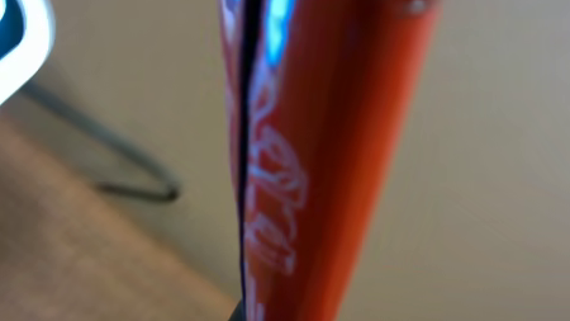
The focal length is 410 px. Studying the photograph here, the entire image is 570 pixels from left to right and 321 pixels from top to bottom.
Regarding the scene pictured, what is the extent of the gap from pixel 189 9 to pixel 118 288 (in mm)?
141

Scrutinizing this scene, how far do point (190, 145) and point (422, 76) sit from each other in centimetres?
11.4

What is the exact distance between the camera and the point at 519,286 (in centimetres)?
27.0

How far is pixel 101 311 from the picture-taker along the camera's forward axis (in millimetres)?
194

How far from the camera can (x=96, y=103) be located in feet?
0.62

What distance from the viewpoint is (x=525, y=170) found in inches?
8.34

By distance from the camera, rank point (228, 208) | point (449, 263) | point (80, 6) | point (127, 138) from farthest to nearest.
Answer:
point (449, 263)
point (228, 208)
point (127, 138)
point (80, 6)

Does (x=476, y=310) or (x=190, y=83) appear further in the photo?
(x=476, y=310)

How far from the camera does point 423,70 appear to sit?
7.14 inches

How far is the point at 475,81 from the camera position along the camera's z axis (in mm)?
182

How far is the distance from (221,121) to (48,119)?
0.274 feet

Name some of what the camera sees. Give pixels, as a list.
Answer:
- red packet (307, 166)

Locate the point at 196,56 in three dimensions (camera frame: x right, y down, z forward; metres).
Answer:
(-0.038, -0.045, 0.176)

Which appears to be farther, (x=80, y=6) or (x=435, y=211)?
(x=435, y=211)

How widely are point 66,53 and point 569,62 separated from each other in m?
0.22

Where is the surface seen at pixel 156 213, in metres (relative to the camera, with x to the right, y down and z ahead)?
(-0.073, 0.030, 0.231)

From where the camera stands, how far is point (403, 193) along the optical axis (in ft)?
0.73

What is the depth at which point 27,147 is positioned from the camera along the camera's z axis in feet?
0.65
